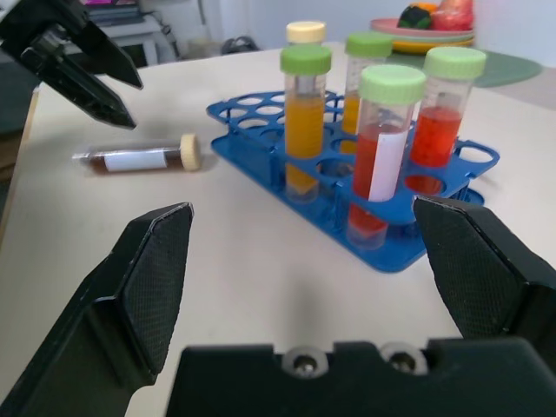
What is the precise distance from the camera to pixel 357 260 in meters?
0.224

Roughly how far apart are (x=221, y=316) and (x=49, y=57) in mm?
219

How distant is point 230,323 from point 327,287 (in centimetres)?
6.1

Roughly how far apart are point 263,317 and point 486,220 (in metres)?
0.139

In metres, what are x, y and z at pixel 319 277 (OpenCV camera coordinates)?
(0.028, 0.043, 0.213)

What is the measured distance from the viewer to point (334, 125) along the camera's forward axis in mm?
291

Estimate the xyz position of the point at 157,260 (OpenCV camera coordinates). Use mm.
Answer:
(-25, 11, 75)

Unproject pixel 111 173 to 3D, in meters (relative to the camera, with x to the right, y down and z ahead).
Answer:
(-0.154, -0.033, 0.325)

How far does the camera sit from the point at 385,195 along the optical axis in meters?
0.201

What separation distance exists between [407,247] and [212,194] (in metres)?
0.160

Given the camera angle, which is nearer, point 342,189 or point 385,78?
point 385,78

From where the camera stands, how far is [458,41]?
0.602 meters

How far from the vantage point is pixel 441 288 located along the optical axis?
87mm

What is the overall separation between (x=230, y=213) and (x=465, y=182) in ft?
0.545

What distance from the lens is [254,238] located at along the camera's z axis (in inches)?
9.66

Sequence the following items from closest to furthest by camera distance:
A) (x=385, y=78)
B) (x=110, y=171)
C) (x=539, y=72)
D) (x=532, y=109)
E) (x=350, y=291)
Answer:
1. (x=385, y=78)
2. (x=350, y=291)
3. (x=110, y=171)
4. (x=532, y=109)
5. (x=539, y=72)

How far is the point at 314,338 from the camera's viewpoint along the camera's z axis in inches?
7.02

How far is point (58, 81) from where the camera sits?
0.253m

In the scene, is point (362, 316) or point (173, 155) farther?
point (173, 155)

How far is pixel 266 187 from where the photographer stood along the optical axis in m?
0.289

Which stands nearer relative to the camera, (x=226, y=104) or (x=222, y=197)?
(x=222, y=197)

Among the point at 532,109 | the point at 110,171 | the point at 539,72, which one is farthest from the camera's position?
the point at 539,72

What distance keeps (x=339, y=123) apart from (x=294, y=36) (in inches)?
3.22
